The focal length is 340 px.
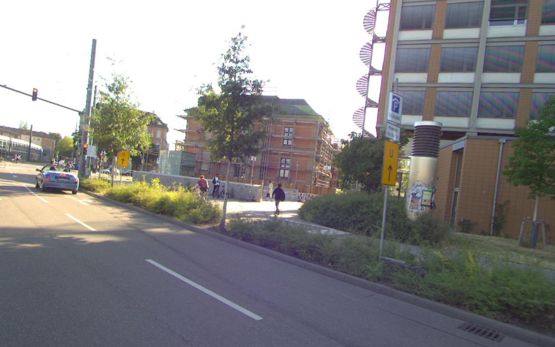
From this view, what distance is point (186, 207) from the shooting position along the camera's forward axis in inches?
478

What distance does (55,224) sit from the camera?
8390 mm

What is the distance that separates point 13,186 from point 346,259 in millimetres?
19175

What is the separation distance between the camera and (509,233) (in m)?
17.5

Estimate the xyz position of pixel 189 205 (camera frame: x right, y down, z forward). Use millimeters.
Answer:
(-3474, 1211, 13301)

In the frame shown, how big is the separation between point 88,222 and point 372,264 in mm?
7746

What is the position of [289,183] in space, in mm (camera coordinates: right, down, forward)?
(1594, 1265, 45729)

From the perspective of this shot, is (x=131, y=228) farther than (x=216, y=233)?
No

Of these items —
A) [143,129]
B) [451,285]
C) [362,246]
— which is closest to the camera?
[451,285]

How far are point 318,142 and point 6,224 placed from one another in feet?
139

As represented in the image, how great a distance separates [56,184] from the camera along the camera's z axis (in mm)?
16925

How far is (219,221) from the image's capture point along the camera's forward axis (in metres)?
12.2

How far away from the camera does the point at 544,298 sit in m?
5.43

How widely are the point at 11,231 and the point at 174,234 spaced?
12.3 feet

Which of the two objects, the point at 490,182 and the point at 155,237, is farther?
the point at 490,182

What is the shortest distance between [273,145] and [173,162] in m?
13.6

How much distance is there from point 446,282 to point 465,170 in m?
14.3

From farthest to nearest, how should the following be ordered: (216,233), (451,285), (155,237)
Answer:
1. (216,233)
2. (155,237)
3. (451,285)

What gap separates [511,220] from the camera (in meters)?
17.6

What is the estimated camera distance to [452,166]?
824 inches

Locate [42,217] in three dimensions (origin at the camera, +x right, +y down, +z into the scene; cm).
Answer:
(-660, 118, 927)

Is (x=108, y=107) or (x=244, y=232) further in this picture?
(x=108, y=107)

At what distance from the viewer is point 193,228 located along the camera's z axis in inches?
415
